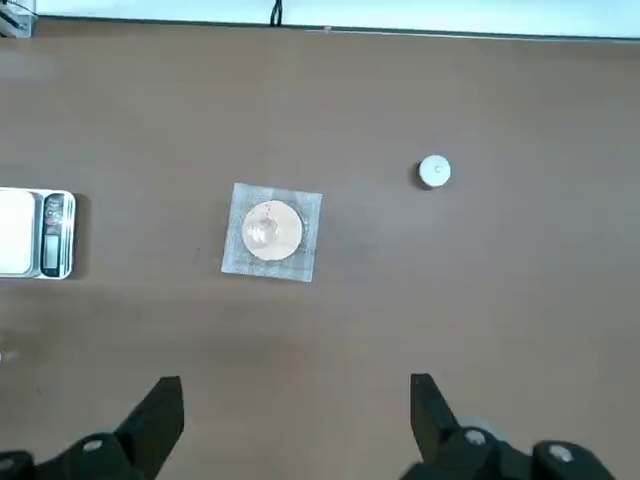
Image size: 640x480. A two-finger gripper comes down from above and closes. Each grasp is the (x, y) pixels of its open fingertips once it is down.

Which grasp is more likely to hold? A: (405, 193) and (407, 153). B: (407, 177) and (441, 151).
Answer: B

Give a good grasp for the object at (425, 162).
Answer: [[419, 156], [442, 190]]

